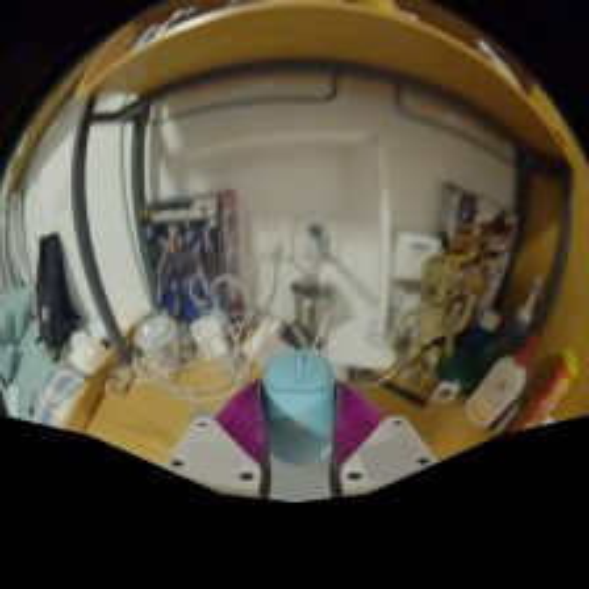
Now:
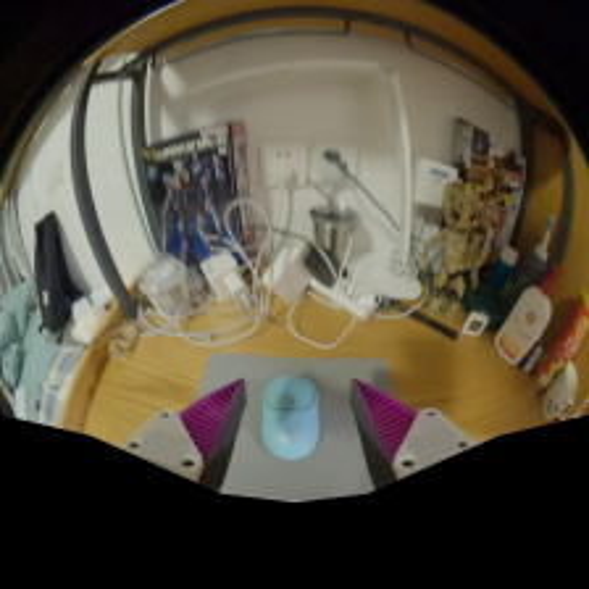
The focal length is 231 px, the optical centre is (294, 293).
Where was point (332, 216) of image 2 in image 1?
[311, 291]
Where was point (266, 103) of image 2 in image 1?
[257, 172]
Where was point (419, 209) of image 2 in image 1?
[398, 282]
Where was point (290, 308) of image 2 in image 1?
hidden
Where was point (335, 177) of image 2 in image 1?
[317, 252]
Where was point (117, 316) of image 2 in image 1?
[113, 359]
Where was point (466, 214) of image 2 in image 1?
[443, 290]
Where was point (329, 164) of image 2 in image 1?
[313, 239]
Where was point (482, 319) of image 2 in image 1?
[453, 387]
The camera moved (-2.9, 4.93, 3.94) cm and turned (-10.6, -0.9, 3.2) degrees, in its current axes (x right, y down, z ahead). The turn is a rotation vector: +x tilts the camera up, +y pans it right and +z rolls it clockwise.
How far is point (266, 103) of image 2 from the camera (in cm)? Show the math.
In image 1: (257, 172)
Lens distortion: too large to triangulate
Estimated depth ~ 30.3 cm
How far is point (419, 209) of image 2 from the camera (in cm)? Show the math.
In image 1: (398, 282)
Lens distortion: too large to triangulate
Estimated depth ~ 40.6 cm
